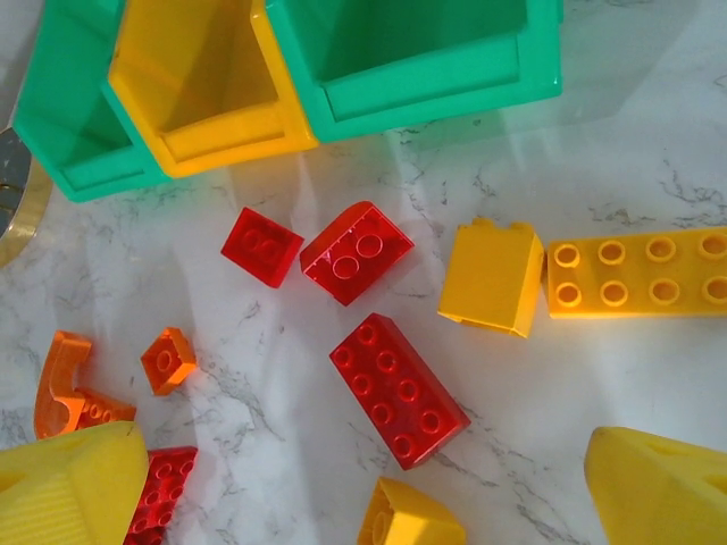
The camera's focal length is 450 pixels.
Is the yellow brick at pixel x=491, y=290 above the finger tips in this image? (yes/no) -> Yes.
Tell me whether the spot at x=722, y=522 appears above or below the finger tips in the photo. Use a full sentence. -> In the photo, the spot at x=722, y=522 is below the finger tips.
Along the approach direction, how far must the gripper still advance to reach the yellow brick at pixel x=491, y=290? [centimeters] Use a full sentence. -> The approach-axis offset between the TCP and the yellow brick at pixel x=491, y=290 is 8.6 centimeters.
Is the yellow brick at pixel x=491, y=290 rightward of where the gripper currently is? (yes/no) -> yes
